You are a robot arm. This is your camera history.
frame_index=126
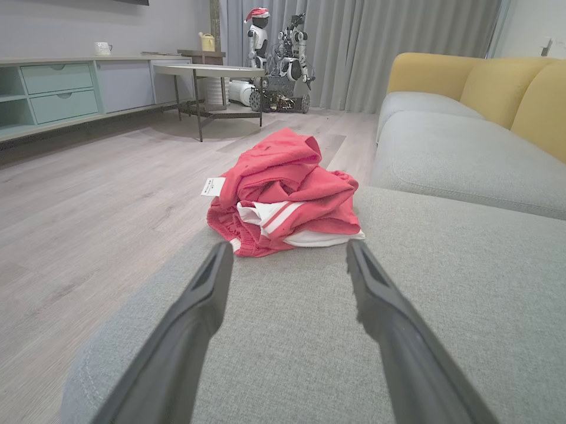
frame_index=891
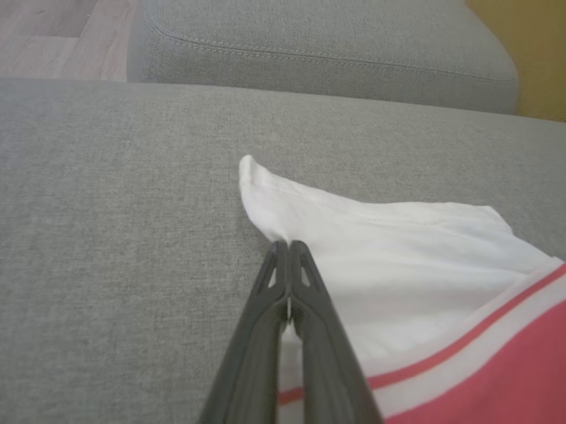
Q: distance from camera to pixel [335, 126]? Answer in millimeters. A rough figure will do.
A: 191 millimeters
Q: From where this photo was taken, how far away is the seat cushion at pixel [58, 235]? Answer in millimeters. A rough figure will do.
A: 117 millimeters
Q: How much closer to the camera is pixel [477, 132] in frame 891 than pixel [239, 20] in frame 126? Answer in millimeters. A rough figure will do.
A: 3422 millimeters
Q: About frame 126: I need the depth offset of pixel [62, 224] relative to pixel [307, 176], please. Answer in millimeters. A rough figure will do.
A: 678 millimeters
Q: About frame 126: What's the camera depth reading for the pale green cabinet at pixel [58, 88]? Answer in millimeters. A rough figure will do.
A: 1626 millimeters
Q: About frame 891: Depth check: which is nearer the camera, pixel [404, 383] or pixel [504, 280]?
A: pixel [404, 383]
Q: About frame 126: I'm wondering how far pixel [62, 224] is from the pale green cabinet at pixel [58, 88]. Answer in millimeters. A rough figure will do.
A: 1064 millimeters
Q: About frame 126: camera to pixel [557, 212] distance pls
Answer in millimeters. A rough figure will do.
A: 575 millimeters
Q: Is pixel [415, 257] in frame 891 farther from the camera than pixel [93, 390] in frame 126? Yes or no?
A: no
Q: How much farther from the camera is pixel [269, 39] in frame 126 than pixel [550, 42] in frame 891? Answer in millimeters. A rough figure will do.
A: 3187 millimeters
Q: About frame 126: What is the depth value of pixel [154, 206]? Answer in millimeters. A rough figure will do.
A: 1185 millimeters
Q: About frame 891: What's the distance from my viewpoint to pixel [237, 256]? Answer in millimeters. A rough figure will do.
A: 123 millimeters
